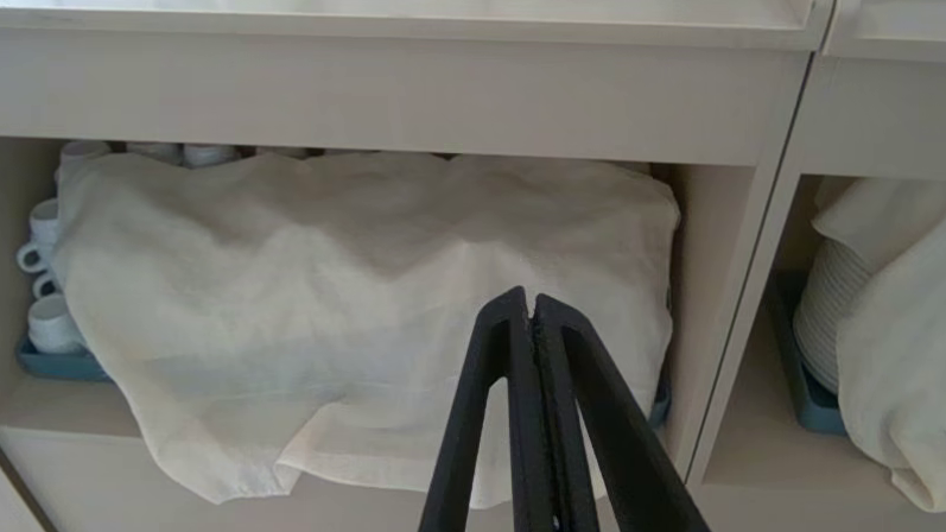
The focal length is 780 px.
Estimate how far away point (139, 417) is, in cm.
88.1
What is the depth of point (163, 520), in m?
1.012
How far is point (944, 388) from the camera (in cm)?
80.7
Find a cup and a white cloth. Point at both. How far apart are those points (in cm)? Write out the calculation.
Cup: at (54, 328), depth: about 93.9 cm
White cloth: at (280, 280), depth: about 85.3 cm
Offset in the image plane: about 30.4 cm
Depth offset = 93.9 - 85.3 = 8.6 cm
Distance = sqrt(offset in the image plane^2 + depth offset^2) = sqrt(30.4^2 + 8.6^2) = 31.6 cm
